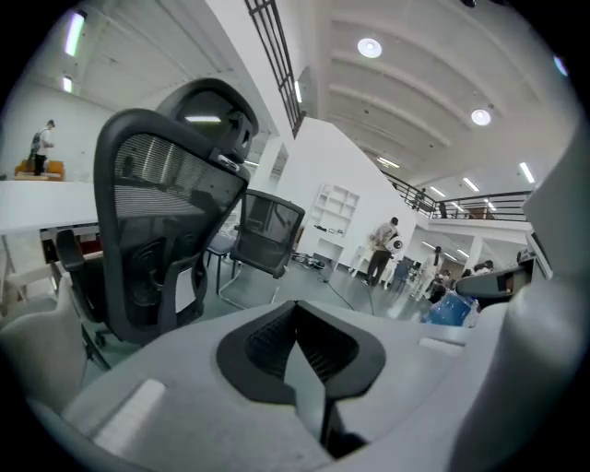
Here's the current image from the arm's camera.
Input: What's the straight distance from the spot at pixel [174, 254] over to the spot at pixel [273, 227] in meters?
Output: The distance is about 0.698 metres.
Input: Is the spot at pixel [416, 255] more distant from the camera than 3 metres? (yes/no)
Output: yes
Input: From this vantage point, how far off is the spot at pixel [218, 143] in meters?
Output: 0.272 metres.
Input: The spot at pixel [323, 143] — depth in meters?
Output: It's about 3.261 metres away.
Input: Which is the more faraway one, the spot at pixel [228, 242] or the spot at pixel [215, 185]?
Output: The spot at pixel [228, 242] is the farther one.
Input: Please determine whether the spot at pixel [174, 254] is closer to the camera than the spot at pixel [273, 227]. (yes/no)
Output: yes
